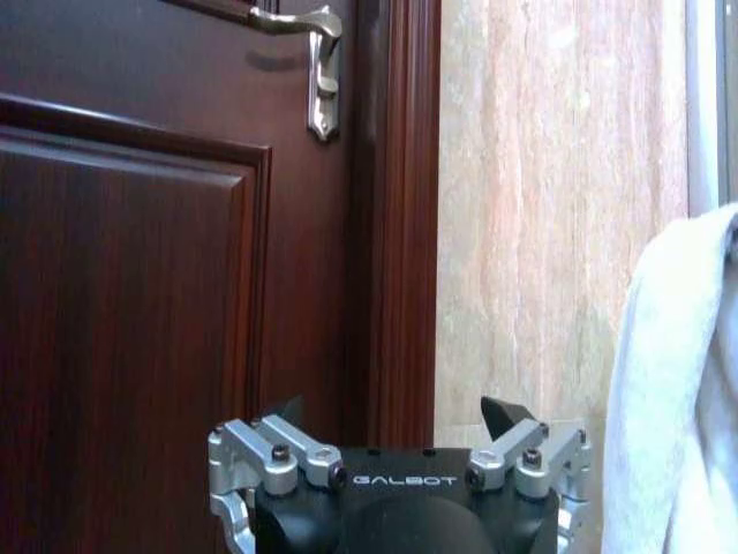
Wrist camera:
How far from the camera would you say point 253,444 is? 14.8 cm.
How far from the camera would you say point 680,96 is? 66.4 cm.
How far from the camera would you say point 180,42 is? 48.5 cm.
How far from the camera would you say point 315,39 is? 53.8 cm.
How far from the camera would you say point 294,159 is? 52.5 cm.
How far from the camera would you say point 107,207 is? 44.7 cm.
